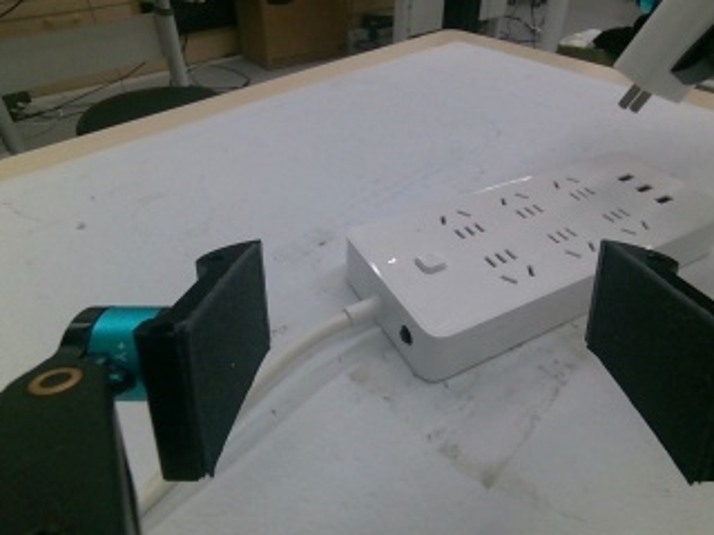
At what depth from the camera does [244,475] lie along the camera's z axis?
183mm

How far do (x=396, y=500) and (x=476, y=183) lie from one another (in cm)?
23.7

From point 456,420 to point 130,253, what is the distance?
0.672 feet

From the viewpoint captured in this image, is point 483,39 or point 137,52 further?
point 137,52

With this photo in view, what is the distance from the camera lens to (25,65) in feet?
4.871

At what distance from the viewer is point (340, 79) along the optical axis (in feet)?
1.686

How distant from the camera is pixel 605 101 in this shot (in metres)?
0.476

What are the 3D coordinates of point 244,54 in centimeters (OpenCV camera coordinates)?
(-60.0, -114.6, 263.7)

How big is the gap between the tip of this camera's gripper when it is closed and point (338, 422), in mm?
106

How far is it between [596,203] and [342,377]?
0.584 ft

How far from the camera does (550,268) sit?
22.9 centimetres

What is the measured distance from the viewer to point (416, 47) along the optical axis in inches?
23.77

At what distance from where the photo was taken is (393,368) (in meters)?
0.220

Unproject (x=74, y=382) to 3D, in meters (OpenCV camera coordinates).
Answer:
(-0.036, 0.015, 0.065)

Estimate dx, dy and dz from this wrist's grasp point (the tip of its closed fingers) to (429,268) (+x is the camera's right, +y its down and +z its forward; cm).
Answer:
(1.8, -0.7, 11.2)

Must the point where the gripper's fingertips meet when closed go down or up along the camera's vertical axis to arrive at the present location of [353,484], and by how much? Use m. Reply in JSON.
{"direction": "down", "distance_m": 0.073}

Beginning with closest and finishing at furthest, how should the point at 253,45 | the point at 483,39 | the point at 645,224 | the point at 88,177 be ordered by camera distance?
the point at 645,224 < the point at 88,177 < the point at 483,39 < the point at 253,45

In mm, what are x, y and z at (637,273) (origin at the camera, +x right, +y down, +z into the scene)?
(53, 1, 88)

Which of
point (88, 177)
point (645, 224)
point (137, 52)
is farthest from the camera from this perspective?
point (137, 52)

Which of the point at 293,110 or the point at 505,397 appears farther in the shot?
the point at 293,110

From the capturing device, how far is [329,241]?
294mm

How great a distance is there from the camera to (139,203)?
326 millimetres

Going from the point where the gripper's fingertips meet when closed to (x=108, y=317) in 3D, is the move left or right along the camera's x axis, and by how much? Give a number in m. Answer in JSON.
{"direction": "left", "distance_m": 0.056}

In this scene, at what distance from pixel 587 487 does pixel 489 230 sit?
0.421ft

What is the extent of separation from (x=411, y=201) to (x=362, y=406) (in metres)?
0.165

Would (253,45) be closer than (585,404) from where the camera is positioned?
No

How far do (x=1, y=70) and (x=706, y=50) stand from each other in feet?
5.827
